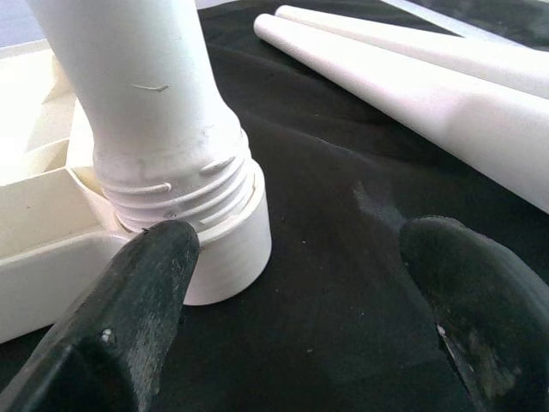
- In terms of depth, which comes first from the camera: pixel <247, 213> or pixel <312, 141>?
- Pixel <247, 213>
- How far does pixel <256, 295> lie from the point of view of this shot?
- 162 millimeters
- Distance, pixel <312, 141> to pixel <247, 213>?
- 133 millimeters
